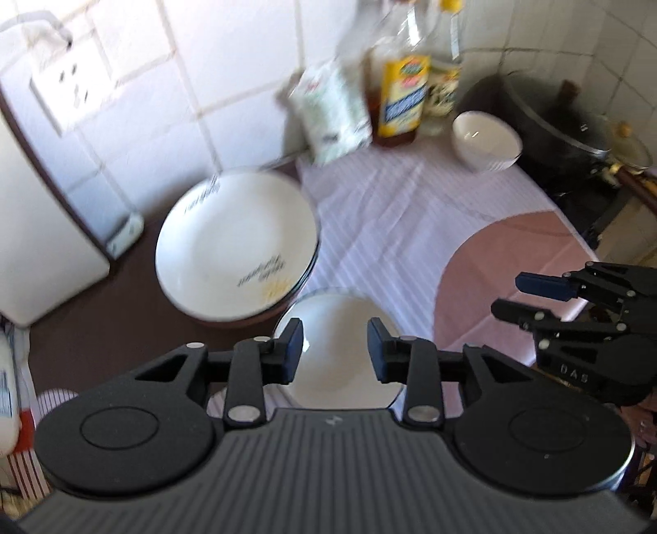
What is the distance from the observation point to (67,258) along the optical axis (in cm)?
30.6

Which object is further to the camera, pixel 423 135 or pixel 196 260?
pixel 423 135

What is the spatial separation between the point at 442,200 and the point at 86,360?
22.05 inches

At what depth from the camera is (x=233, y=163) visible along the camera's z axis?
434 mm

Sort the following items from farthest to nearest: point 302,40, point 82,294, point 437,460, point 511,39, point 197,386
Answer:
1. point 511,39
2. point 82,294
3. point 302,40
4. point 197,386
5. point 437,460

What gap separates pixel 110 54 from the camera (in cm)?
20.7

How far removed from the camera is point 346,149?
0.44 meters

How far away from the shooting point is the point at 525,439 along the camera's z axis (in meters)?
0.04

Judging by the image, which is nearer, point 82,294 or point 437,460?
point 437,460

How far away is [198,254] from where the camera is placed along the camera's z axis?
0.36 metres

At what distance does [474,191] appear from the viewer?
42.9 centimetres

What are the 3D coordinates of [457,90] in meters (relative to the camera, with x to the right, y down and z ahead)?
(0.254, -0.333, 0.519)

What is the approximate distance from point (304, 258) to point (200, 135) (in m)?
0.22

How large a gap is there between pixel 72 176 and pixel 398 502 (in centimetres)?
45.3

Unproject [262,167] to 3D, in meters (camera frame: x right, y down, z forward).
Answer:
(-0.109, -0.139, 0.466)

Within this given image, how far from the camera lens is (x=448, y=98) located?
43.1 cm

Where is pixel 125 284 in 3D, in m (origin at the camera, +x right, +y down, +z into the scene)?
(-0.290, 0.041, 0.362)

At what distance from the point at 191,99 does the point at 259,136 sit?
0.12 m

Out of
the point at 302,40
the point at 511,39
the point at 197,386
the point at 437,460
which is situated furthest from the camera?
the point at 511,39

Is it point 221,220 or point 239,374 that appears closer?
point 239,374

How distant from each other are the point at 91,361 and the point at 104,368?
0.092 feet

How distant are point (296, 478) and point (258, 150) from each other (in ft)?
1.49

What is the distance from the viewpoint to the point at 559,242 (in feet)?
1.26
